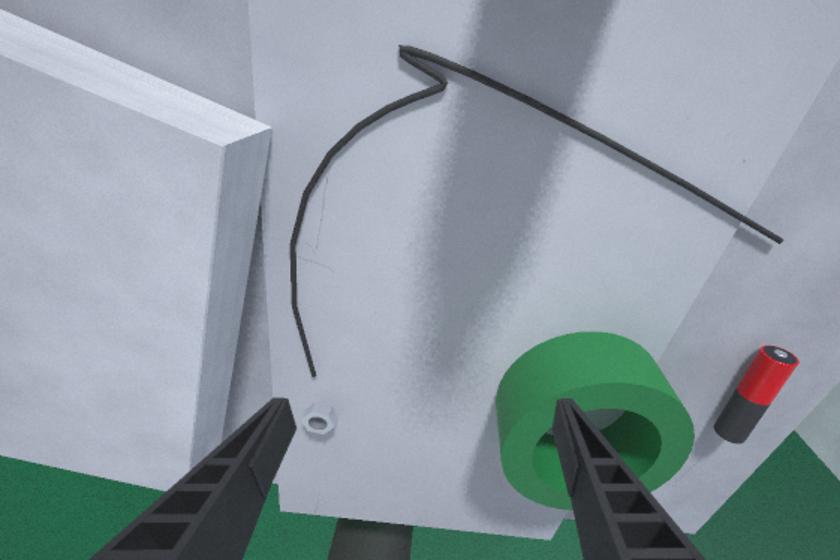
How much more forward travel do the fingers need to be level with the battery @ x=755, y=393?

11.5 cm

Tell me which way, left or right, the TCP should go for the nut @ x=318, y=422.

left

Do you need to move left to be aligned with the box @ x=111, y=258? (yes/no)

yes

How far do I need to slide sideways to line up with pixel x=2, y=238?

left: 17.7 cm

